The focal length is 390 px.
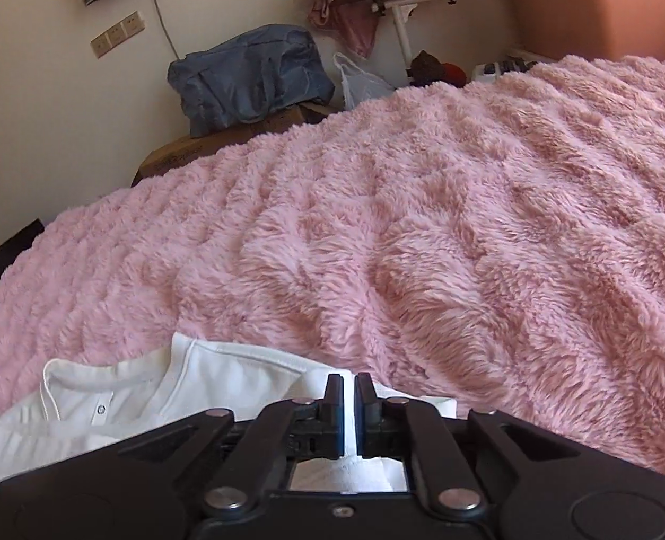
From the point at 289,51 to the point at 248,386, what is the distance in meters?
1.164

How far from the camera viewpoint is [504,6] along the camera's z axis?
110.1 cm

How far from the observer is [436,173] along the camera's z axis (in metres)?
0.367

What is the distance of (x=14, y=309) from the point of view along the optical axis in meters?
0.486

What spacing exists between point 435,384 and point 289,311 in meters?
0.118

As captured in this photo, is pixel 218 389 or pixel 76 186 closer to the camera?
pixel 218 389

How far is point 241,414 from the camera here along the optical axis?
0.736 feet

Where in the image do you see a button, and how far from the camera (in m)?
(99, 408), 0.274 m

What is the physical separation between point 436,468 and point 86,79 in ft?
6.170

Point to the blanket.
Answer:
(500, 241)

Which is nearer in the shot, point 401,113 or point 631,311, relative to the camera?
point 631,311

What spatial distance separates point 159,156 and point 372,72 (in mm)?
856

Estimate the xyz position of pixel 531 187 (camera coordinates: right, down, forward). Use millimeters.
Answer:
(172, -74, 309)

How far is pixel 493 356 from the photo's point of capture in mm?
200

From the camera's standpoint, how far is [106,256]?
504 mm

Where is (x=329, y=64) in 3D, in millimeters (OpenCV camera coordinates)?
(-15, -743, 1291)

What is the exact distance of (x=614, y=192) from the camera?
26.2cm

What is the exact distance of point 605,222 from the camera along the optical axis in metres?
0.247

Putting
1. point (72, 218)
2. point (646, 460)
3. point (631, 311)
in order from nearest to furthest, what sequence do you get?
point (646, 460)
point (631, 311)
point (72, 218)
